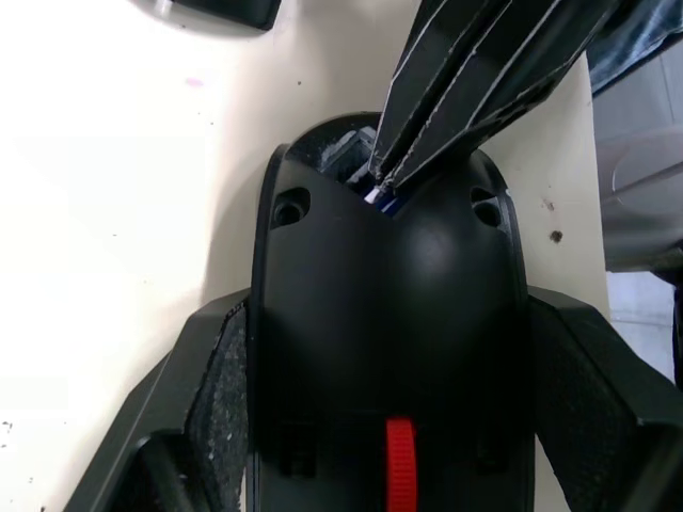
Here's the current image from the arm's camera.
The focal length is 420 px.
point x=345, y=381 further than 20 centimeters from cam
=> No.
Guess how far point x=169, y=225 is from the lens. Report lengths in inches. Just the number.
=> 4.0
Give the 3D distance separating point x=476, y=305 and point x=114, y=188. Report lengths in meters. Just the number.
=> 0.090
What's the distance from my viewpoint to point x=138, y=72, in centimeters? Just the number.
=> 11.6
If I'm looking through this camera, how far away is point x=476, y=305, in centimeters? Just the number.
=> 8.0
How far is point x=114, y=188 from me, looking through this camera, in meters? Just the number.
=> 0.105
